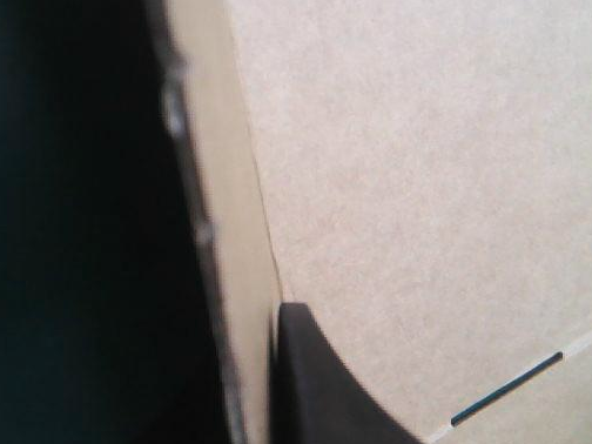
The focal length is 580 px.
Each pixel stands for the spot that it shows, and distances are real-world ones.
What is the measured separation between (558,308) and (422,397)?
0.07 metres

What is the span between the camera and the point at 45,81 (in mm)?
123

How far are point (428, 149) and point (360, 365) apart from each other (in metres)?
0.07

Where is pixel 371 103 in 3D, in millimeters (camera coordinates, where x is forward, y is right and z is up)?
(167, 22, 34)

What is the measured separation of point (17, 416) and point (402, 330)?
12.0 centimetres

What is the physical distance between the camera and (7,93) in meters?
0.12

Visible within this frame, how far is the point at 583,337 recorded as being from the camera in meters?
0.26

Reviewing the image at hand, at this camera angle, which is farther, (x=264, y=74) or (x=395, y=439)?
(x=264, y=74)

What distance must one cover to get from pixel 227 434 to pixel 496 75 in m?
0.15

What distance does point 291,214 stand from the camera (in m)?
0.17

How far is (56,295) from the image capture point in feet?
0.46

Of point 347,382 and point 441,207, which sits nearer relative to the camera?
point 347,382

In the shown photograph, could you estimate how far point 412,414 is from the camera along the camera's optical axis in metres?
0.22

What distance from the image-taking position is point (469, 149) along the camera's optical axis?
0.629 ft

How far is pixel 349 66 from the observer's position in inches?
6.30

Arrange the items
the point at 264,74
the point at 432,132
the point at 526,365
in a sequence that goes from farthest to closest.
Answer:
the point at 526,365 → the point at 432,132 → the point at 264,74

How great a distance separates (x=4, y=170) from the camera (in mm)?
125

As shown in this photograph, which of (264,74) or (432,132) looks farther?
(432,132)

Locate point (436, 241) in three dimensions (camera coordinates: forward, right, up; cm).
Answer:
(19.7, 4.7, -0.6)

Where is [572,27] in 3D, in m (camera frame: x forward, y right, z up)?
(0.198, 0.092, 0.065)

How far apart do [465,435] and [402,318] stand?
0.07m

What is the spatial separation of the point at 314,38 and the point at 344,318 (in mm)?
88

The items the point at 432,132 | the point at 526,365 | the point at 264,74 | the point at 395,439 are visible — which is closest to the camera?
the point at 395,439
